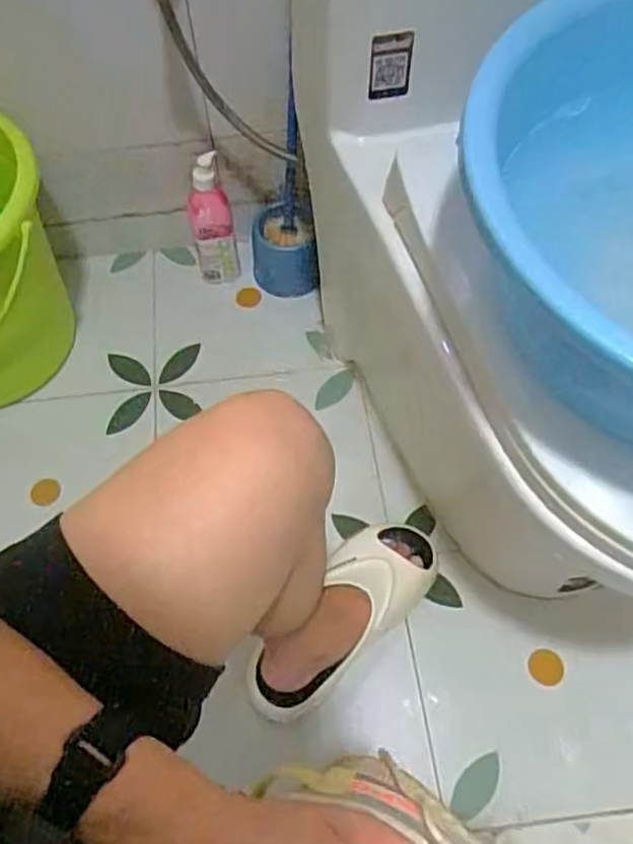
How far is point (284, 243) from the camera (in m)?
0.997
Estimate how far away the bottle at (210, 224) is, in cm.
102.1
